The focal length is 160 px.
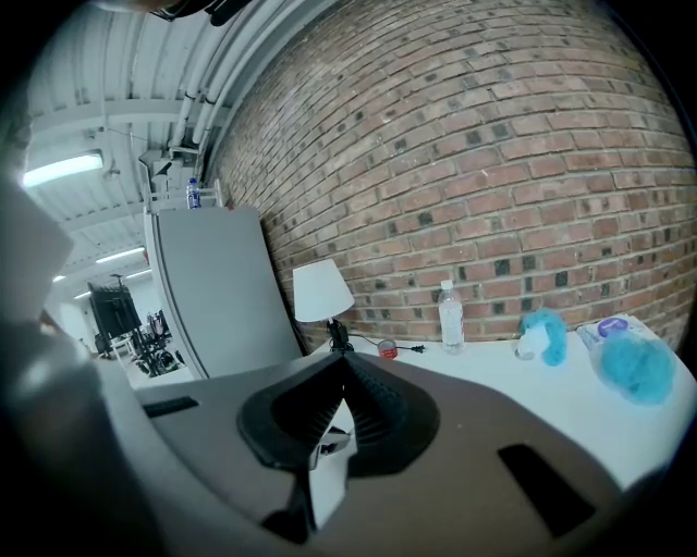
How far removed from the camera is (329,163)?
55.5cm

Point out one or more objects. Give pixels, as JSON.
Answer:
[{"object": "lit strip light", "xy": [63, 170]}]

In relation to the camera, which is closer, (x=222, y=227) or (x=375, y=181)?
(x=375, y=181)

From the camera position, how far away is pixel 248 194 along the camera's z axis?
37.15 inches

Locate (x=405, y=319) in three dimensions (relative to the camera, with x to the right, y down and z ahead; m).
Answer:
(0.208, 0.167, 0.542)

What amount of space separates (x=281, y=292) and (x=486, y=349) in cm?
100.5

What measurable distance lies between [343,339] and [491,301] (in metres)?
0.489

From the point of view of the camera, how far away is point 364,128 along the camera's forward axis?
44.4 cm

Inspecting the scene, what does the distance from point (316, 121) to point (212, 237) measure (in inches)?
26.28

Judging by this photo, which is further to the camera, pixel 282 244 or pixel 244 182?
pixel 244 182

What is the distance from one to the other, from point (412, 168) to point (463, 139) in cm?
16.3

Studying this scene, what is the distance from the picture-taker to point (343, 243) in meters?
0.613

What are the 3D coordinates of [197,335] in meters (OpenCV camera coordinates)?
(-0.599, 0.260, 0.507)

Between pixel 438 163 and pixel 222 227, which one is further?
pixel 222 227

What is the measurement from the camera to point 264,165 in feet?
2.572

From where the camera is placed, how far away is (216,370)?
0.530 metres

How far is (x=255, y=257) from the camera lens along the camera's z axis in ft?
2.523

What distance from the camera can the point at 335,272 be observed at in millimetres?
533
